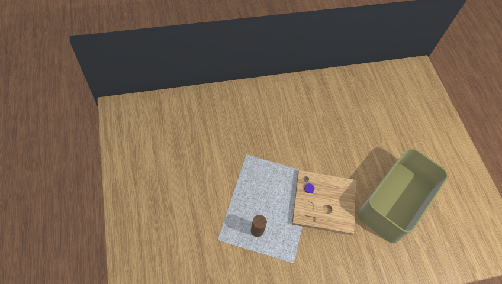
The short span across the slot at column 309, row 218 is 1.6 cm.
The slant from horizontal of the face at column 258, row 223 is 1 deg.
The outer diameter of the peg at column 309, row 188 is 2.9 cm.
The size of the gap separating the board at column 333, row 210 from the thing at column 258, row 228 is 8.1 cm.
